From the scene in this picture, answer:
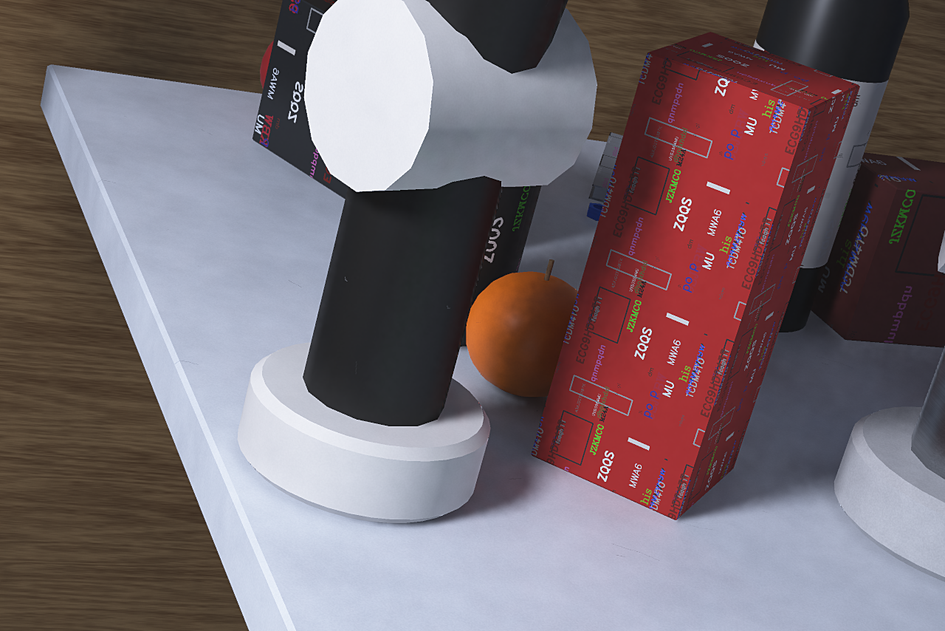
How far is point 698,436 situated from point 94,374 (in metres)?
0.960

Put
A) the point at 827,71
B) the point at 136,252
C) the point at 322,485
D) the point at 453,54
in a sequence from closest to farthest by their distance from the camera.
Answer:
the point at 453,54, the point at 322,485, the point at 136,252, the point at 827,71

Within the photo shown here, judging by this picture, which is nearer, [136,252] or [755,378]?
[755,378]

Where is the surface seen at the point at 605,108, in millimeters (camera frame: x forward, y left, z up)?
(1788, -117, 182)

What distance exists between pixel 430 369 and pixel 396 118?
11.4cm

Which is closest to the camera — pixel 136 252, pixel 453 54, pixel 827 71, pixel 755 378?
pixel 453 54

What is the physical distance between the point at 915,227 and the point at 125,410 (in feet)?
2.750

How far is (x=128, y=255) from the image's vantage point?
1022 millimetres

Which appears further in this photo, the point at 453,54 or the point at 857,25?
the point at 857,25

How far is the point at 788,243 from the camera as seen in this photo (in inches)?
34.72

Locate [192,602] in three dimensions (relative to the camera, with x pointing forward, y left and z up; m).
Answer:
(1.874, 0.258, -0.264)

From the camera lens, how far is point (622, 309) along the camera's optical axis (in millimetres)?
881

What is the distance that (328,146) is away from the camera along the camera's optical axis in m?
0.797

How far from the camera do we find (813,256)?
3.728ft

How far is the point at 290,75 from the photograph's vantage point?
47.22 inches

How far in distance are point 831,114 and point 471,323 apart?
8.03 inches

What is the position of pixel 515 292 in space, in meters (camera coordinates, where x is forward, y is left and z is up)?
(0.953, -0.020, 0.011)

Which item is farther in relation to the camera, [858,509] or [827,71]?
[827,71]

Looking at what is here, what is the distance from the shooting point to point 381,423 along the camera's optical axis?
0.827m

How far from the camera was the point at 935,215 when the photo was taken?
114.9 centimetres

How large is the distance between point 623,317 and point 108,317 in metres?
0.920

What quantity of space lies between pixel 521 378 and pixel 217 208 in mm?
242

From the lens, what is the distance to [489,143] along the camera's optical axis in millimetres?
777
